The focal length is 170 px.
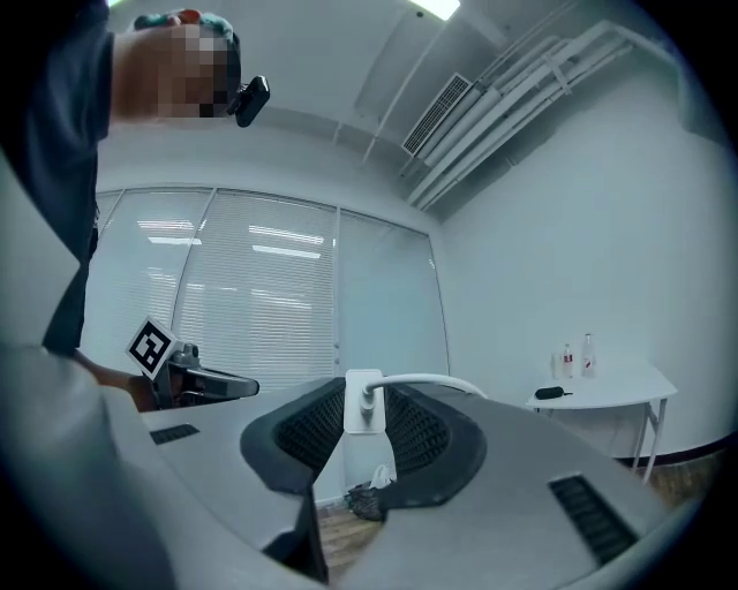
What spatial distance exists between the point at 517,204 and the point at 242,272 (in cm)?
238.0

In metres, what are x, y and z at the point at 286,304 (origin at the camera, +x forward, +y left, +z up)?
(1.130, 0.544, -0.094)

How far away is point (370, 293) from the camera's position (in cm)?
143.0

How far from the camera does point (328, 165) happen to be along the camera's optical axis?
5.467 ft

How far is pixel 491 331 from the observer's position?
4.606 feet

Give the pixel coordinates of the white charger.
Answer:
[363,409]

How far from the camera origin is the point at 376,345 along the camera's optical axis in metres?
1.316

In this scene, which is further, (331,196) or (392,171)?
(392,171)

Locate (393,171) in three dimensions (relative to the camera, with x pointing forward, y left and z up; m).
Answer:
(2.130, -0.388, 1.675)

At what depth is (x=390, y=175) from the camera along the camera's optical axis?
2054 millimetres

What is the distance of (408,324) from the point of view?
1497 mm

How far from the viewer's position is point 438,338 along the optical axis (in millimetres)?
1599

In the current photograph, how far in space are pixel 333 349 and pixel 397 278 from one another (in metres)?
0.849

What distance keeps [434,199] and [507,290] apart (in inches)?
52.14

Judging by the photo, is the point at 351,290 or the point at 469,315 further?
the point at 469,315

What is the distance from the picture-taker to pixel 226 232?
107.3 cm

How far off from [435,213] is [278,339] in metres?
2.355

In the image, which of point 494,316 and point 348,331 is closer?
point 348,331
